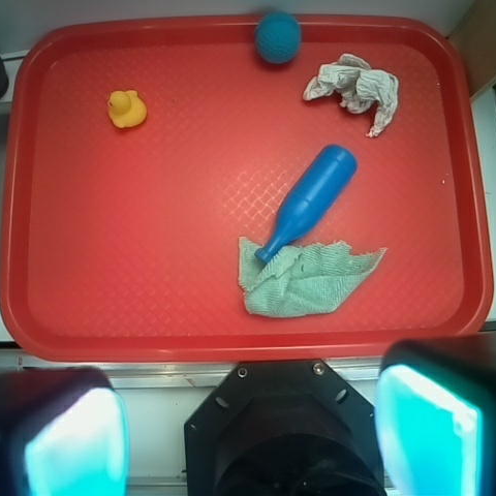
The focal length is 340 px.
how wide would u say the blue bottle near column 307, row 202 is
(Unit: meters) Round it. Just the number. 0.03
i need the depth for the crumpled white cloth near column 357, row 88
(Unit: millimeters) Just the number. 266
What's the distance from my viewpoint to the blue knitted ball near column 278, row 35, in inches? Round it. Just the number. 11
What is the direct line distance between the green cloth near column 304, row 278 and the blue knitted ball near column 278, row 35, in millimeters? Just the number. 200
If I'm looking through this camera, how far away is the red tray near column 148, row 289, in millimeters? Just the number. 282
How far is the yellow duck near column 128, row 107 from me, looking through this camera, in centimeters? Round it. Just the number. 28
